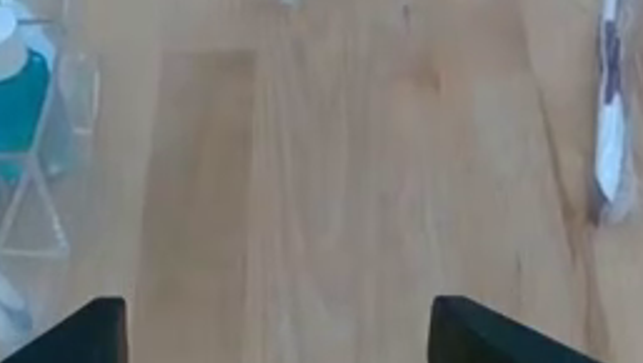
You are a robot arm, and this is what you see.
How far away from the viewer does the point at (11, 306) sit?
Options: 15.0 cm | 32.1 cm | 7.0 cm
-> 32.1 cm
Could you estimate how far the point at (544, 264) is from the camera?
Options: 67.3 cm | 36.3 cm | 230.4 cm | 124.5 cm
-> 36.3 cm
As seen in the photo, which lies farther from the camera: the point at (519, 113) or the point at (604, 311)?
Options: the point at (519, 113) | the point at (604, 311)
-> the point at (519, 113)
